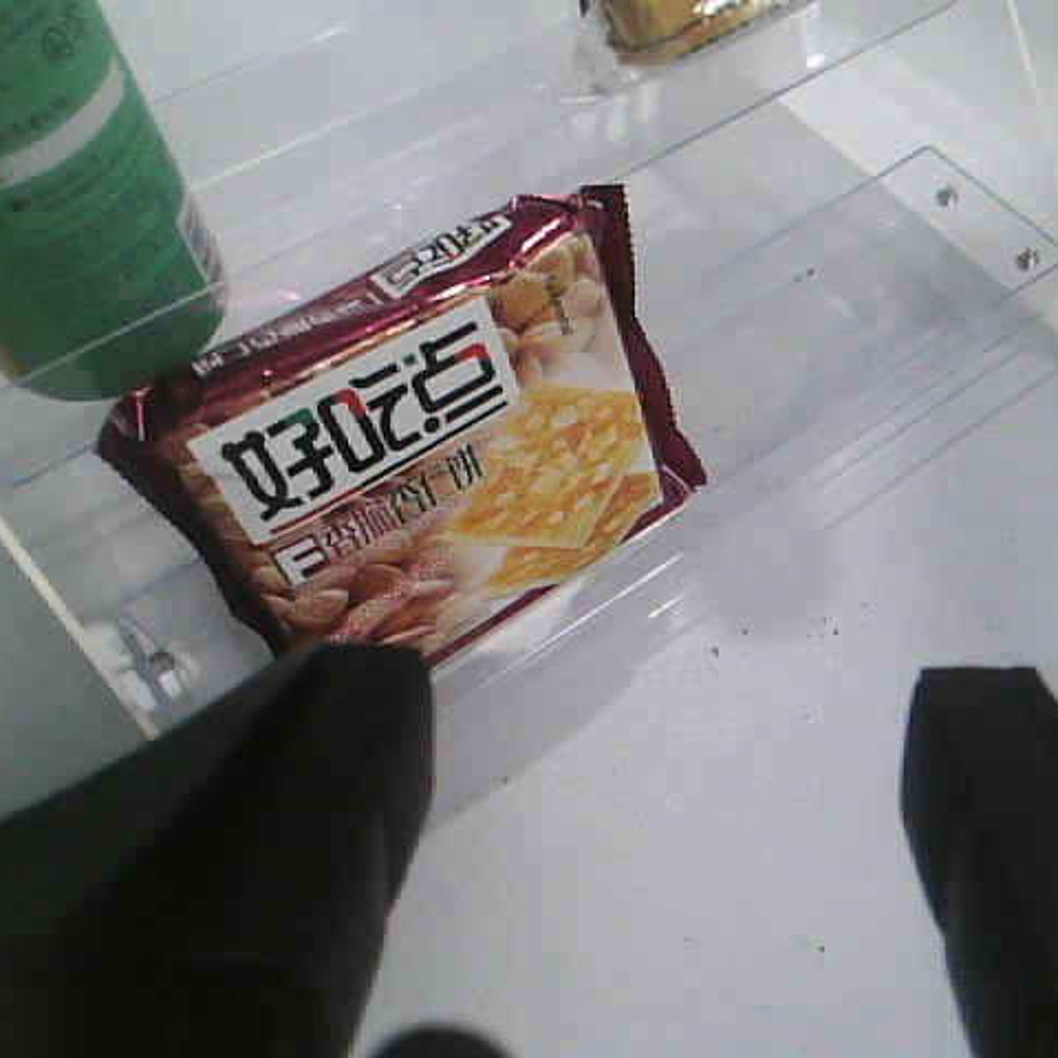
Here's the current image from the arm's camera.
**Question:** Determine the physical width of the red-brown snack packet at <391, 463>.
1) 22.1 inches 2) 10.9 inches 3) 5.3 inches 4) 44.9 inches
**Answer:** 3

**Question:** How much distance separates the camera from the green bottle at <98, 254>?
1) 10.0 inches 2) 16.1 inches 3) 3.9 inches 4) 6.2 inches
**Answer:** 1

**Question:** how far is the green bottle at <98, 254> from the red-brown snack packet at <391, 463> in real life
1) 6.3 inches 2) 12.3 inches 3) 3.3 inches 4) 1.7 inches
**Answer:** 3

